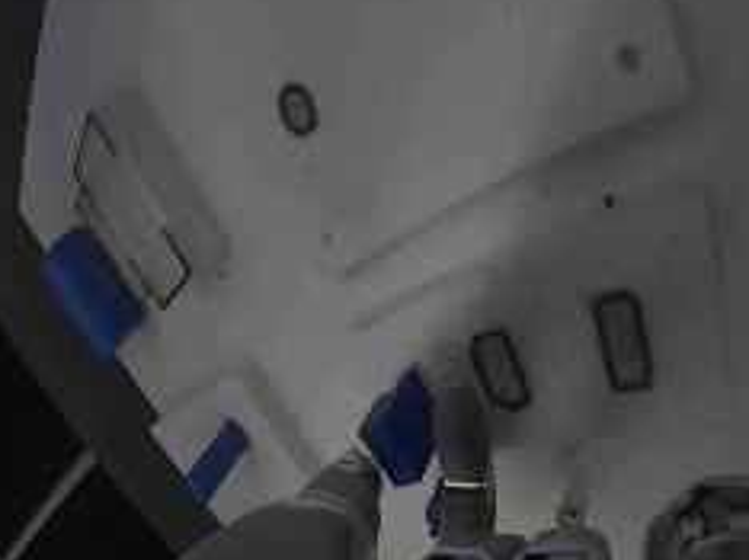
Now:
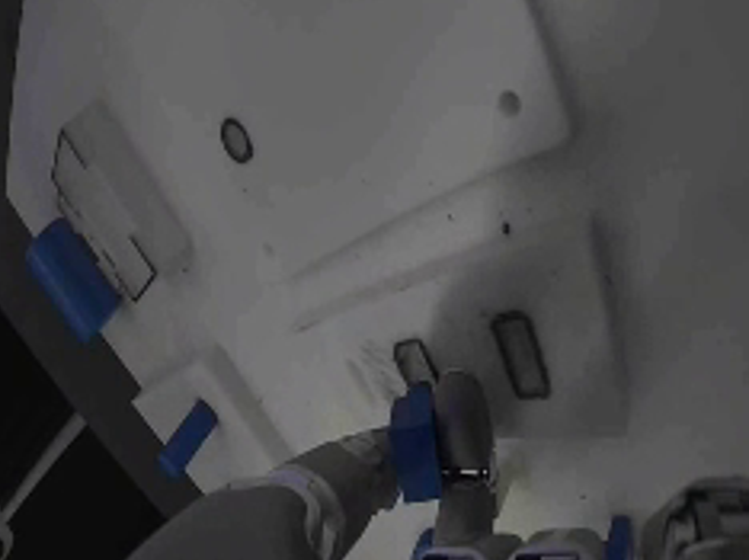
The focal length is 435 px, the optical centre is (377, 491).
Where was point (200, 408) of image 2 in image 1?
[229, 430]
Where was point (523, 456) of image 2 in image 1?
[609, 458]
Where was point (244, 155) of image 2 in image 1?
[306, 126]
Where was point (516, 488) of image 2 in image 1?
[596, 494]
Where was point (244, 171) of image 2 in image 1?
[304, 145]
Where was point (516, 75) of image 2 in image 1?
[637, 26]
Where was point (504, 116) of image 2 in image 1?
[619, 72]
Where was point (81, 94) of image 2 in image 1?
[109, 82]
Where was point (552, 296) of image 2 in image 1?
[662, 272]
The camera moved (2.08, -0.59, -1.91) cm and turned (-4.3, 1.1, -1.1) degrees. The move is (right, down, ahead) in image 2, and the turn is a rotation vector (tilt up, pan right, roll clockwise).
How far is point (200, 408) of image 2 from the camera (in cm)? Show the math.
Same point in image 1: (229, 430)
Lens distortion: too large to triangulate
Estimated depth: about 23.9 cm
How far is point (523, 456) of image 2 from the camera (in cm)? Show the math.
Same point in image 1: (609, 458)
Lens distortion: too large to triangulate
Estimated depth: about 15.5 cm
